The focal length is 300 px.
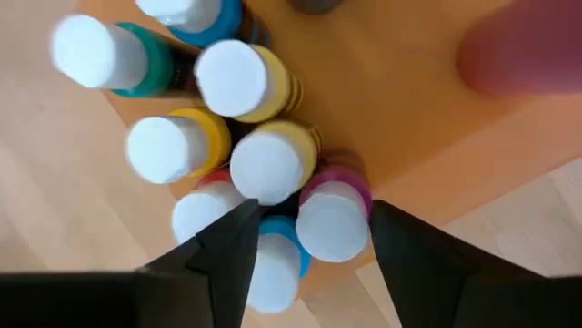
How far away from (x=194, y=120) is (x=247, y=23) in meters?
0.058

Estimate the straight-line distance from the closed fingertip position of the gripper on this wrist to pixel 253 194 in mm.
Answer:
27

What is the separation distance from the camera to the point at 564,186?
0.617ft

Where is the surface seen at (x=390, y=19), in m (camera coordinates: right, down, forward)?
(0.064, -0.090, 0.185)

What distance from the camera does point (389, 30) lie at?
0.187 m

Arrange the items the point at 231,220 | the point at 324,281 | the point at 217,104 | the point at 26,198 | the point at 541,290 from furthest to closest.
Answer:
the point at 26,198 → the point at 324,281 → the point at 217,104 → the point at 231,220 → the point at 541,290

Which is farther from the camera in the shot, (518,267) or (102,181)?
(102,181)

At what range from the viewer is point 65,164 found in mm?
241

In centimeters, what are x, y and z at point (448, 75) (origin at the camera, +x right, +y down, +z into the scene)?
(10.1, -5.5, 18.6)

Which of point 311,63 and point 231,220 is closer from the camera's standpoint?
point 231,220

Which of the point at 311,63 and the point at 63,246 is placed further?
the point at 63,246

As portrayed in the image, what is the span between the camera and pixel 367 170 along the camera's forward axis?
0.205 metres

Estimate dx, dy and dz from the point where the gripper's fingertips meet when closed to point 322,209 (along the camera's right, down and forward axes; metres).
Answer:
(0.002, -0.001, 0.001)

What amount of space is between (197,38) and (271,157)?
0.208 feet

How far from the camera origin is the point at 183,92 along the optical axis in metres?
0.167

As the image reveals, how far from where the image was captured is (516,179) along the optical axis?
0.192m

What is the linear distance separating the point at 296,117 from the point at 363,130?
47mm

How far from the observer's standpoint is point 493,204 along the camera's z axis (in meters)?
0.197

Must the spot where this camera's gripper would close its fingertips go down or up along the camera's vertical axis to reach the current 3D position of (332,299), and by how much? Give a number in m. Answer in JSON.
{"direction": "down", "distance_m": 0.087}

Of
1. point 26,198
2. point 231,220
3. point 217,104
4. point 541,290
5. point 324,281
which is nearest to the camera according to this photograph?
point 541,290

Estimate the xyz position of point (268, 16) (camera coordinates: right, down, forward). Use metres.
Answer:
(-0.014, -0.096, 0.196)

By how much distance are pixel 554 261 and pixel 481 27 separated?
16.2 cm

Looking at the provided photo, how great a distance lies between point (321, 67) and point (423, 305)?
0.522 feet

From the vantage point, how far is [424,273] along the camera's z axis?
0.071 meters

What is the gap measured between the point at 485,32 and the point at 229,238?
0.169 m

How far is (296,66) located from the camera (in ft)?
0.653

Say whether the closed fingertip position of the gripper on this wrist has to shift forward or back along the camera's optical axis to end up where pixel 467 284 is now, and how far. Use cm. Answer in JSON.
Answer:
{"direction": "back", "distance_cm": 5.3}
